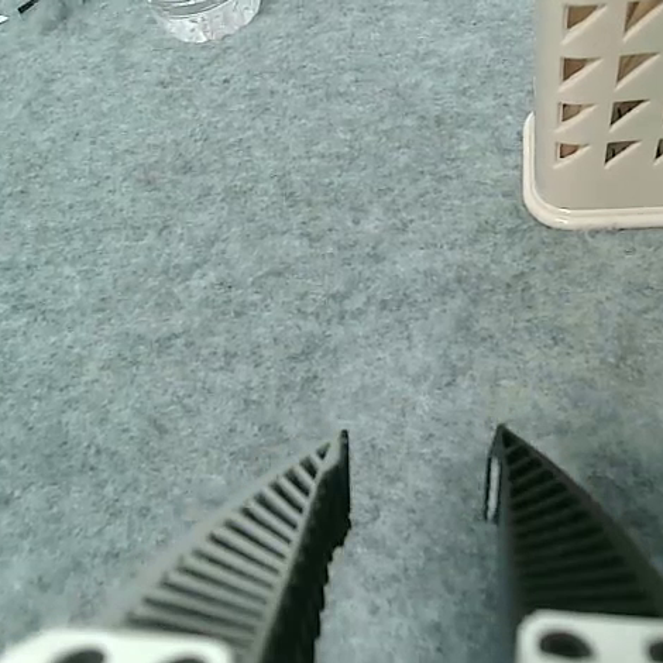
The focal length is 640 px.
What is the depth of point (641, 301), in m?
0.202
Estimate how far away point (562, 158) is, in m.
0.216
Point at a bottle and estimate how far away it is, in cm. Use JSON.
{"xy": [192, 20], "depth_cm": 32.0}
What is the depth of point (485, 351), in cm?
19.9
